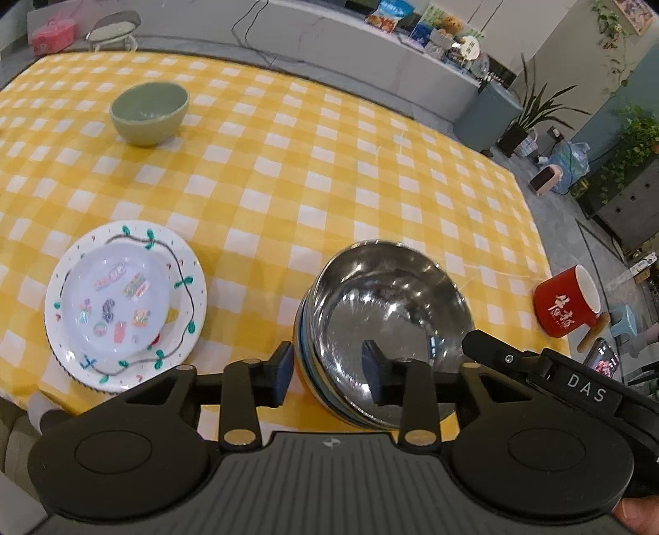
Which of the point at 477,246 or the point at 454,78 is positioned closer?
the point at 477,246

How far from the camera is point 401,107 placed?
53.68 inches

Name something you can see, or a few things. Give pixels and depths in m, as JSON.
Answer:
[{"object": "steel bowl", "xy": [387, 313], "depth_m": 0.196}]

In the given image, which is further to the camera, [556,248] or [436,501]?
[556,248]

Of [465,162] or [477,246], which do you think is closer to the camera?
[477,246]

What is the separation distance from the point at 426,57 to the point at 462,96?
0.302 metres

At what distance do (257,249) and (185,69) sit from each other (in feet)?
1.198

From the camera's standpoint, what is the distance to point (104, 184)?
24.0 centimetres

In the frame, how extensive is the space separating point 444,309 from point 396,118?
1.361 ft

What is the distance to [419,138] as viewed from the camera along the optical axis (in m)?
0.475

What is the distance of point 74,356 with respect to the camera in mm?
155

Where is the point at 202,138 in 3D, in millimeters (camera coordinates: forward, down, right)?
(311, -160, -148)

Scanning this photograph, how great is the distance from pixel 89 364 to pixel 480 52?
201.2 cm

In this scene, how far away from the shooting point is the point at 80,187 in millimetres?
228

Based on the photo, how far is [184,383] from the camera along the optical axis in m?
0.080

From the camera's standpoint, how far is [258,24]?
1.091m

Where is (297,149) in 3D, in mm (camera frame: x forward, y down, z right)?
(352, -153, -40)

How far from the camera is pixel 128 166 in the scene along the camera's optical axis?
260 millimetres
